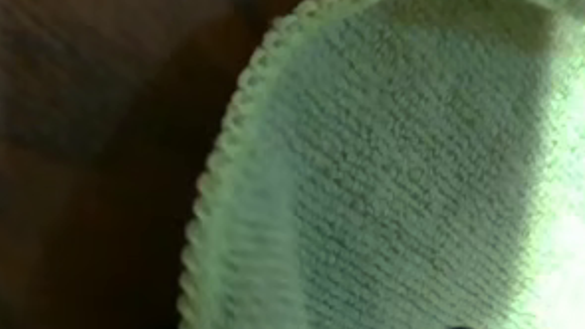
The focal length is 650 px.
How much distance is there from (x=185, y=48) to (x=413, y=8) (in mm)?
34

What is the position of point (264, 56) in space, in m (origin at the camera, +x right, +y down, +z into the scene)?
(-0.004, -0.014, 0.085)

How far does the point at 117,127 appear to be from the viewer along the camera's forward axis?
0.275ft

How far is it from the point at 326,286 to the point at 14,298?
0.046 m

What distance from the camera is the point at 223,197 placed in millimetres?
86

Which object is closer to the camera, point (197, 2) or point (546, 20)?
point (197, 2)

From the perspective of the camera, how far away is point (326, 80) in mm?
90

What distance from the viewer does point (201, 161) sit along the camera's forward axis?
91 mm

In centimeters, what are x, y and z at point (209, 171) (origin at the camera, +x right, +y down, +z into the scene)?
(-1.1, 0.1, 8.9)

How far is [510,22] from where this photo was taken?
0.101 metres

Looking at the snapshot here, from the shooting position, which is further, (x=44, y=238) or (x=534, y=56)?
(x=534, y=56)

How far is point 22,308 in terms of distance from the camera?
86mm

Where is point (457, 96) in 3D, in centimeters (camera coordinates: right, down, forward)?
(2.7, -1.1, 10.3)

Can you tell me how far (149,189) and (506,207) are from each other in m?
0.066

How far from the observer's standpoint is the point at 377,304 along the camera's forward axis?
0.365 feet

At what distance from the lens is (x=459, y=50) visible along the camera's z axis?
9.9 centimetres

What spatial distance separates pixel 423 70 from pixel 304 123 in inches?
0.84

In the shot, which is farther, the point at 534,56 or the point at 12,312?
the point at 534,56

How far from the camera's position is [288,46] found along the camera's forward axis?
86 millimetres

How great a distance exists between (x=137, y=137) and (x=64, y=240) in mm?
17

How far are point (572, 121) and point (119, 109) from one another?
81 mm
